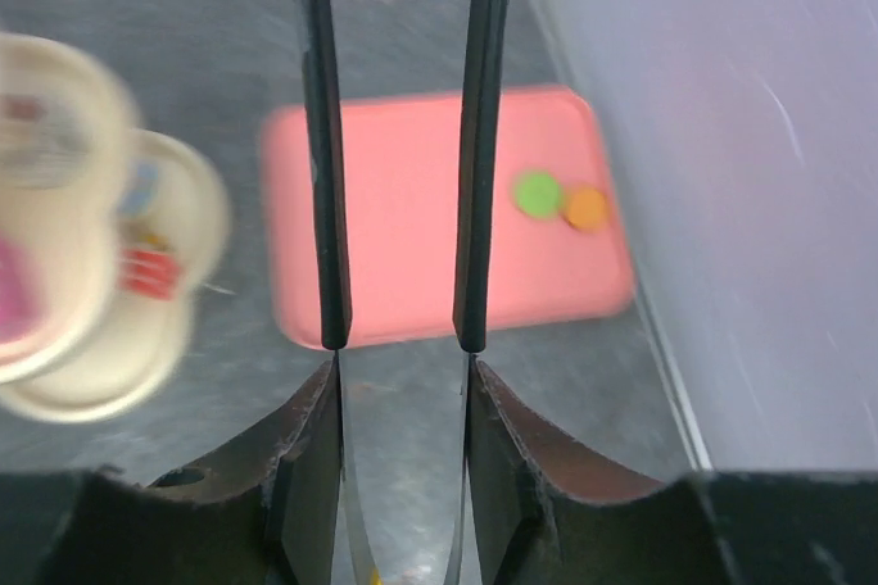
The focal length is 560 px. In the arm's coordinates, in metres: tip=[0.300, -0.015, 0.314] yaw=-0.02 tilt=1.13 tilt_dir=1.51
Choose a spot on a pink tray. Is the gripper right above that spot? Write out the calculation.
Pink tray: at (560, 268)
Spot straight below the gripper: (377, 419)
Gap right in the image: about 0.157 m
Gap up in the image: about 0.129 m
Image right, in the arm's axes = (cos(yaw), sin(yaw)) = (cos(-0.02), sin(-0.02)) = (1.000, -0.020)
Image up, in the arm's axes = (-sin(yaw), cos(yaw)) = (0.020, 1.000)
Move = gap right * image right + gap up * image up = 0.157 * (1.000, -0.020) + 0.129 * (0.020, 1.000) = (0.160, 0.126) m
New position = tip + move = (0.300, -0.015) + (0.160, 0.126) = (0.460, 0.111) m
Distance to move = sqrt(0.160^2 + 0.126^2) = 0.204 m
Lined up (within 0.02 m)? 0.204 >= 0.02, so no
